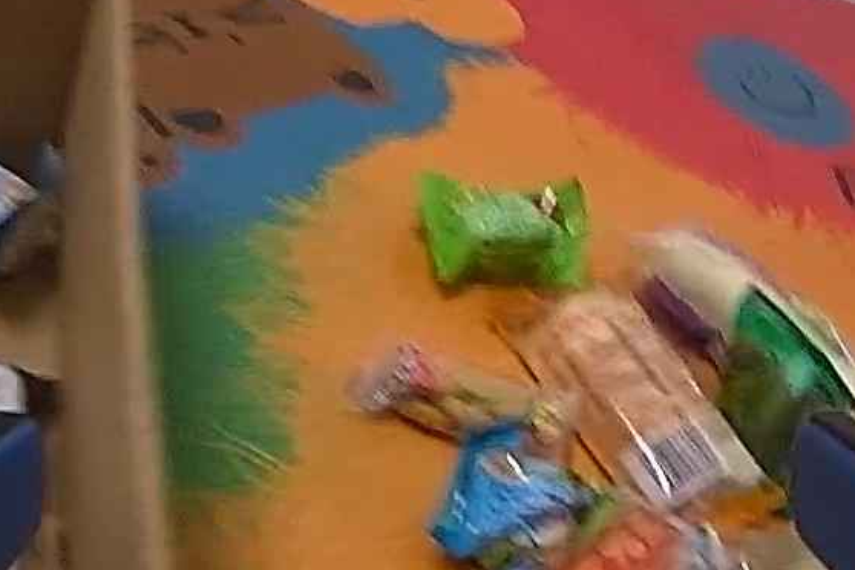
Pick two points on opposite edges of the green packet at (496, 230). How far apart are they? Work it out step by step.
True span ≈ 5.5 cm
Endpoints: (422, 229), (588, 232)
Span in the image = sqrt((588 - 422)^2 + (232 - 229)^2) = 166 px
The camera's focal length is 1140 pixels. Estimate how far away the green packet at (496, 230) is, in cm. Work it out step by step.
Depth = focal length * true span / span in the image = 1140 * 5.5 / 166 = 37.8 cm
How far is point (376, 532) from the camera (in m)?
0.294
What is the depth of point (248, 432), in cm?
30.7
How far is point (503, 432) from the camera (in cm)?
29.9
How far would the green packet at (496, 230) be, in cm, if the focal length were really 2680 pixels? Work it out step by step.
Depth = focal length * true span / span in the image = 2680 * 5.5 / 166 = 88.8 cm
